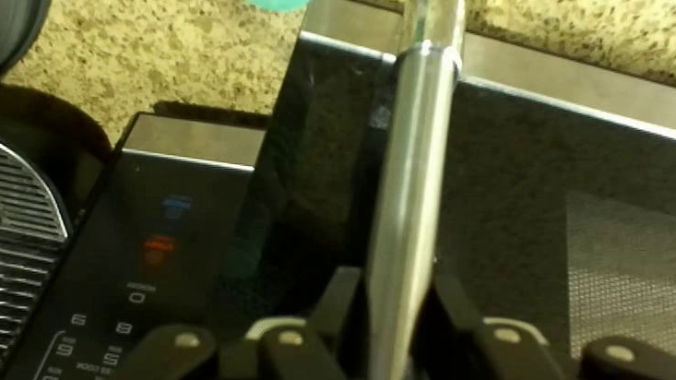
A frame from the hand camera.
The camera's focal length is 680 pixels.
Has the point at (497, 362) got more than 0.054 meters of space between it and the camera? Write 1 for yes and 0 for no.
1
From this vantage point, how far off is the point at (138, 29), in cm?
~32.1 centimeters
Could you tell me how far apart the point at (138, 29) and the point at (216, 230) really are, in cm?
~11.1 centimeters
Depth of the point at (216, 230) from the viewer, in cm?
~28.1 centimeters
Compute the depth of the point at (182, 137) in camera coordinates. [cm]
~31.6 centimeters
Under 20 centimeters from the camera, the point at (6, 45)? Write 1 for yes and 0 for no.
0
